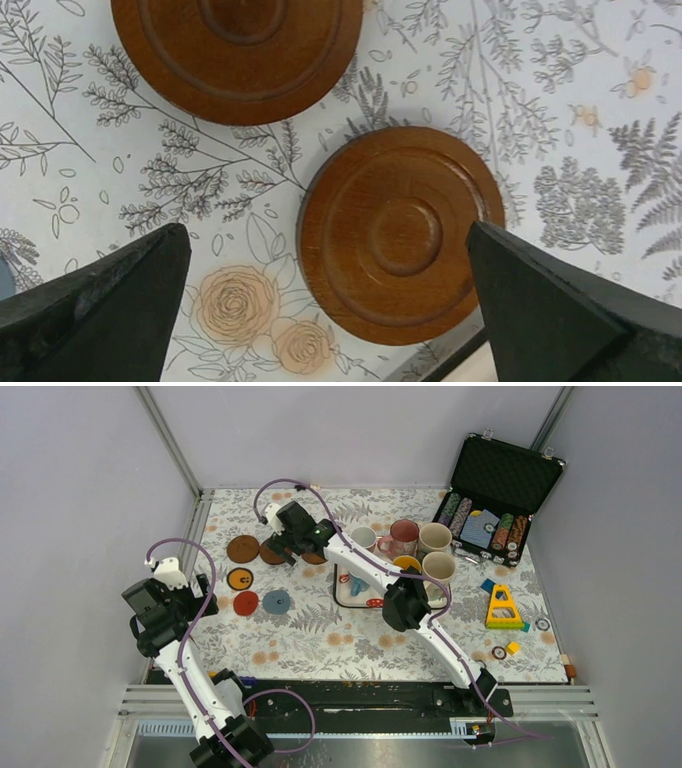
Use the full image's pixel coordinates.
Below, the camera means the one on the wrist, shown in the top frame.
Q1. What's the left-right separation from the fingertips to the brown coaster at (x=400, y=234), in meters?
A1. 0.036 meters to the right.

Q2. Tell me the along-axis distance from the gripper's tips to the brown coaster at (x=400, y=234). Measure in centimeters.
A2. Roughly 5.6 centimeters.

